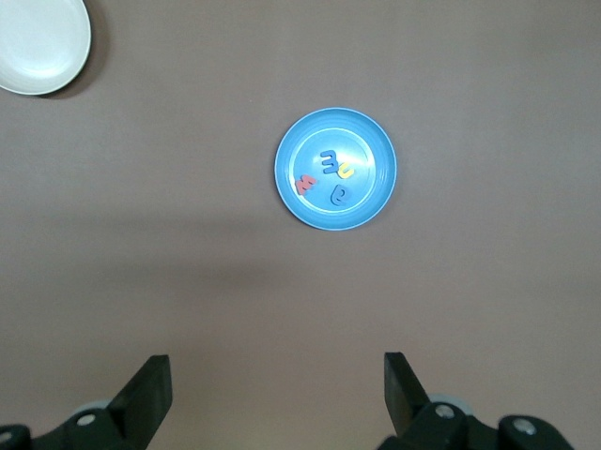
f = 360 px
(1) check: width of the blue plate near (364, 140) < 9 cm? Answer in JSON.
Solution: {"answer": false}
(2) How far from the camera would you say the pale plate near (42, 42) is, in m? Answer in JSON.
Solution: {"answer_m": 0.576}
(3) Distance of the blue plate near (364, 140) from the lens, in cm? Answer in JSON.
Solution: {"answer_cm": 59.8}
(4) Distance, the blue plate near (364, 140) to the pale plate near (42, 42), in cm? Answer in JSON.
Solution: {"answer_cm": 54.0}
